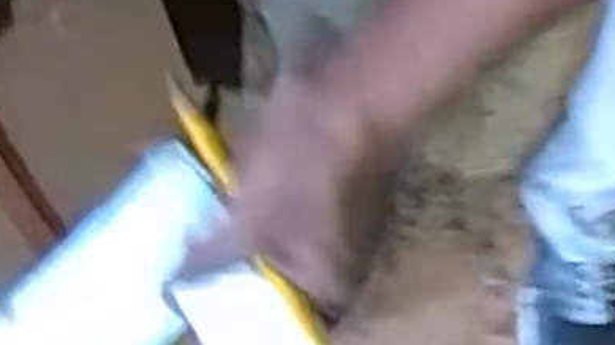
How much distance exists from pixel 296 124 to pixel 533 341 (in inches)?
24.90

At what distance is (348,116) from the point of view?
40.8 cm

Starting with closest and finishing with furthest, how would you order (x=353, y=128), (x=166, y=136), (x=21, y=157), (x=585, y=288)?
1. (x=353, y=128)
2. (x=166, y=136)
3. (x=21, y=157)
4. (x=585, y=288)

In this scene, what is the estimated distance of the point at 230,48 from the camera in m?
1.025

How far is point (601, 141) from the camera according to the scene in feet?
2.483

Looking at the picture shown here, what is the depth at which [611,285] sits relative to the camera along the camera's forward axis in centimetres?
95.3

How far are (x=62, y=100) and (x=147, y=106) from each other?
0.066 m

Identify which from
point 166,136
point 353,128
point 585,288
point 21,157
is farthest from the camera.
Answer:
point 585,288

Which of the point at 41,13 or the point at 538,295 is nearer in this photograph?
the point at 41,13

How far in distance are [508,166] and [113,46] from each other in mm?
453

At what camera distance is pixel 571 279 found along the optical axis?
959 mm

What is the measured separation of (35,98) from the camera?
814 mm

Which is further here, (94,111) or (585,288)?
(585,288)

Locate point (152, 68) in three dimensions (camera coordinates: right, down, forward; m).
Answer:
(-0.124, -0.083, 0.862)

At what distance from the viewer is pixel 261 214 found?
43.2 centimetres

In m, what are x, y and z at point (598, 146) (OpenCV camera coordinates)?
(0.212, -0.019, 0.762)

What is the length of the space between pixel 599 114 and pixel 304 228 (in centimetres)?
40.5

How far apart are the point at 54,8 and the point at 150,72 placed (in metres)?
0.088

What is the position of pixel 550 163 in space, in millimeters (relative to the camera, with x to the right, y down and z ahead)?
(196, -7, 847)

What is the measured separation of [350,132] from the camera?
1.340 ft

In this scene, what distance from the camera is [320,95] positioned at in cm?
41.4

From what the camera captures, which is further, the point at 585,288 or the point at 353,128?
the point at 585,288

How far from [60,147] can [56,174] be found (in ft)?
0.069
